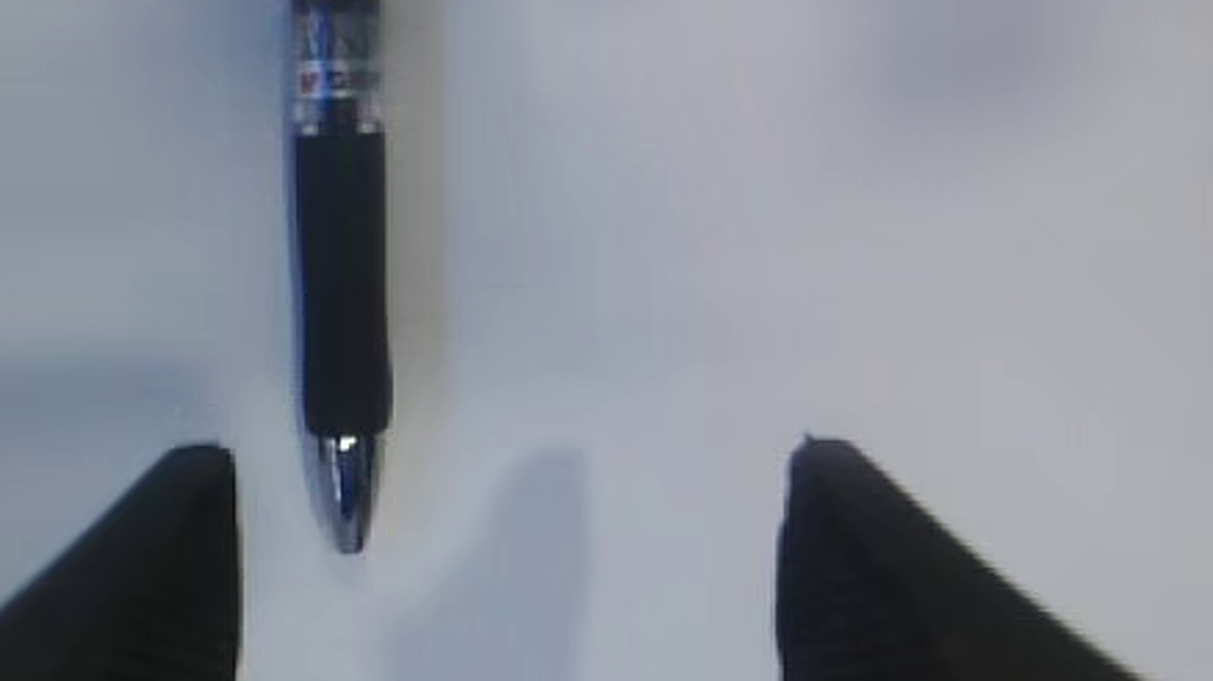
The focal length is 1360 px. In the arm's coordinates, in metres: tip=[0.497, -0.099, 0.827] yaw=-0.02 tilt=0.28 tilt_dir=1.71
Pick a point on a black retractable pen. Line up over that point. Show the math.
Black retractable pen: pixel (339, 117)
Going straight down, the gripper lands at: (523, 393)
Gap right in the picture: about -0.023 m
Gap up in the picture: about 0.036 m
Picture right, in the arm's axes = (cos(yaw), sin(yaw)) = (cos(-0.02), sin(-0.02)) = (1.000, -0.020)
Picture up, in the arm's axes = (-sin(yaw), cos(yaw)) = (0.020, 1.000)
Move = gap right * picture right + gap up * picture up = -0.023 * (1.000, -0.020) + 0.036 * (0.020, 1.000) = (-0.022, 0.036) m
Target = tip + move = (0.497, -0.099) + (-0.022, 0.036) = (0.475, -0.063) m
Distance to move = sqrt((-0.022)^2 + 0.036^2) = 0.042 m
Lined up before the move (within 0.02 m)? 0.042 >= 0.02, so no
